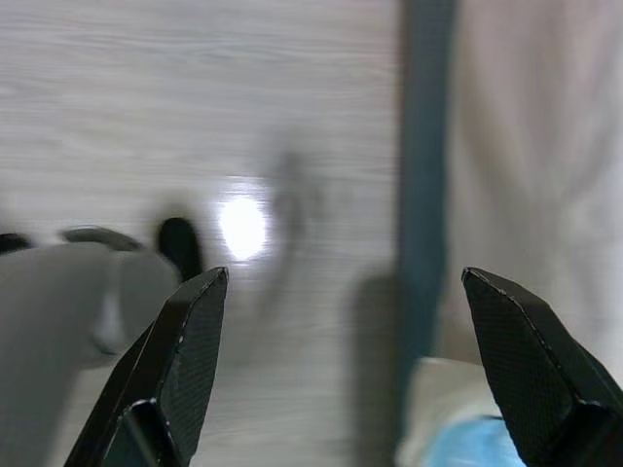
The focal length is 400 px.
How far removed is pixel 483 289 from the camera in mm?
101

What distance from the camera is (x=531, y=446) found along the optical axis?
78mm

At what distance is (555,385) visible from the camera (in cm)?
7.1

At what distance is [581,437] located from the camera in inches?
2.64

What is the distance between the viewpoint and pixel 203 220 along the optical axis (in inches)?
23.14

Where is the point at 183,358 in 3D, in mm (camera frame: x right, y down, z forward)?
(-25, 26, 76)

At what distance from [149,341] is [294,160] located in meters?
0.554

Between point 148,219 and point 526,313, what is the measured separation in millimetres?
570

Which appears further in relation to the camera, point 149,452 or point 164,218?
point 164,218

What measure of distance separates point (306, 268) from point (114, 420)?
1.833ft

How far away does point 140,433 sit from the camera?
0.216 ft

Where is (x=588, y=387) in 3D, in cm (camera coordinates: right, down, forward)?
(4.8, 2.8, 6.7)

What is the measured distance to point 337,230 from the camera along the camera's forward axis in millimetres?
622

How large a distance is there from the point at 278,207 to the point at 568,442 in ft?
1.812

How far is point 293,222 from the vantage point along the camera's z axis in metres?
0.610

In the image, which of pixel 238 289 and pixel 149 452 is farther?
pixel 238 289

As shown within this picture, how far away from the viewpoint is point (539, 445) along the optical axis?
7.5cm

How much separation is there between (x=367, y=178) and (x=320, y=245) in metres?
0.130

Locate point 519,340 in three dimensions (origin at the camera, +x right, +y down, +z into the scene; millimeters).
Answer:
(44, 24, 82)

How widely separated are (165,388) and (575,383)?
0.072 metres
